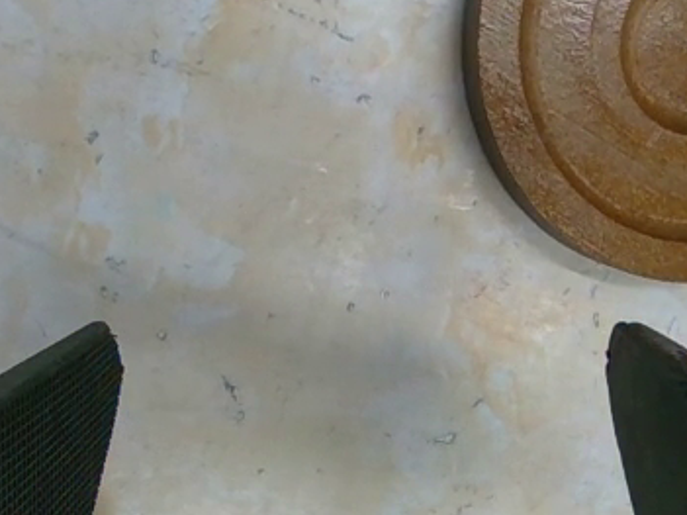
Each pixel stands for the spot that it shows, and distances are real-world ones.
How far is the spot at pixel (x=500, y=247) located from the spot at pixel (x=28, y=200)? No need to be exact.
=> approx 4 inches
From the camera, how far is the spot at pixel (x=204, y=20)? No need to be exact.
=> The depth is 7 inches.
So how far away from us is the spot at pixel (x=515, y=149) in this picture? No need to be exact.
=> It's roughly 7 inches from the lens.
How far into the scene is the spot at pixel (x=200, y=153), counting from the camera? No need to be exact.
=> The spot at pixel (x=200, y=153) sits about 7 inches away.
